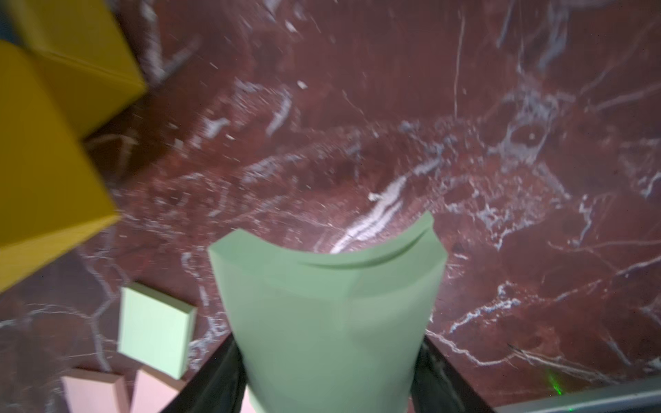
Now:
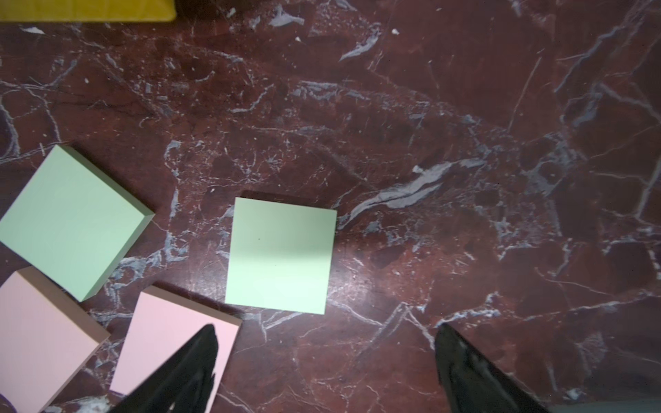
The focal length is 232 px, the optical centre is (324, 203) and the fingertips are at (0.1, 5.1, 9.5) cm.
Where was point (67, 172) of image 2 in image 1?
[137, 301]
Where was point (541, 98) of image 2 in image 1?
[483, 61]
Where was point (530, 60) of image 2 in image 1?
[453, 28]
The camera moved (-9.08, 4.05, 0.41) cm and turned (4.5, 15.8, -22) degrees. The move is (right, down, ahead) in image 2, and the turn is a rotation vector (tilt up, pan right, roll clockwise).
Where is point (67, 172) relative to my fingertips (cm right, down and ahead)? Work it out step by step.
In image 1: (137, 301)
Lens distortion: small
Without the rotation = (137, 301) rotated by (-4.5, -15.8, 22) degrees = (-55, 239)
Parallax in x = -55 - 67 = -122 px
Pixels from centre = -55 - 324 = -379 px
Depth = (focal length × move right - pixels from centre × move ahead) / parallax = (232 × (-9.08) - (-379) × 0.41) / (-122) = (-2106.56 - (-155.39)) / (-122) = -1951.17 / (-122) = 16.0 cm
Right of the camera ≈ -17.8 cm
Down from the camera ≈ -2.0 cm
Offset = (right, down, depth) - fingertips = (-17.8, -2.0, 16.0) - (0.1, 5.1, 9.5) = (-17.9, -7.1, 6.5) cm
Is that point where the fingertips would close? no
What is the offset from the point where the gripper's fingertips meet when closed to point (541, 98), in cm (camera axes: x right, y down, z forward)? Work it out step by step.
In image 1: (483, 61)
Lens distortion: small
Without the rotation = (483, 61) rotated by (-4.5, -15.8, 22) degrees = (429, 149)
Parallax in x = 429 - 541 = -112 px
Pixels from centre = 429 - 324 = 105 px
Depth = (focal length × move right - pixels from centre × move ahead) / parallax = (232 × (-9.08) - 105 × 0.41) / (-112) = (-2106.56 - 43.05) / (-112) = -2149.61 / (-112) = 19.2 cm
Right of the camera ≈ 18.0 cm
Down from the camera ≈ -8.1 cm
Offset = (right, down, depth) - fingertips = (18.0, -8.1, 19.2) - (0.1, 5.1, 9.5) = (17.9, -13.2, 9.7) cm
Is that point where the fingertips would close? no
